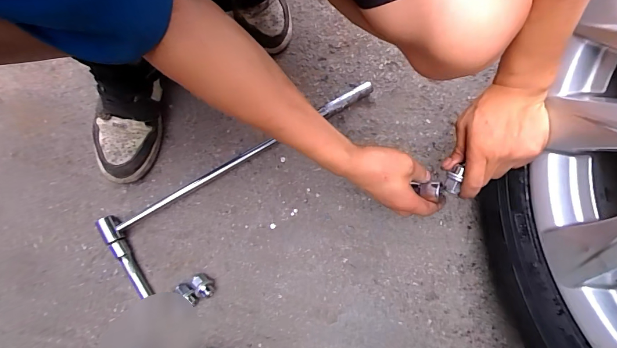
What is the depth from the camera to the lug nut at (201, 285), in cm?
48.2
